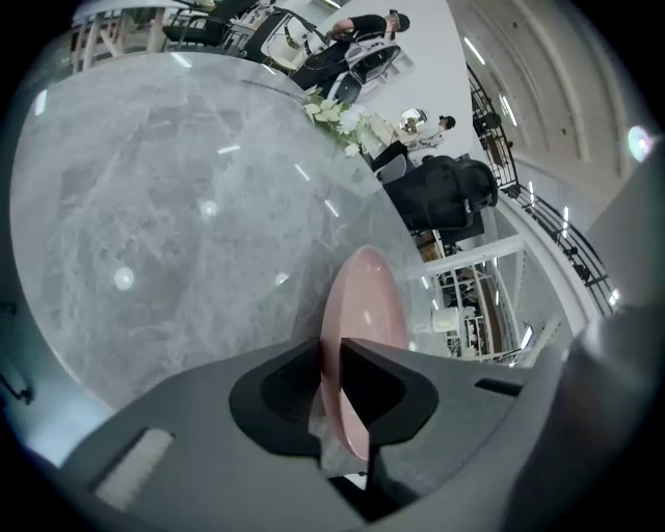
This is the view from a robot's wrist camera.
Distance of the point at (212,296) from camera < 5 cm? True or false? False.
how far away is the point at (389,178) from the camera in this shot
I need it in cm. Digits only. 125.5
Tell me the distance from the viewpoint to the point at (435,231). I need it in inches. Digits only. 54.5
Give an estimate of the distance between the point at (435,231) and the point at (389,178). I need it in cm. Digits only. 70.1
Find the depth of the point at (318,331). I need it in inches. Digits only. 6.6
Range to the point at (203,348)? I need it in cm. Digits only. 8.9
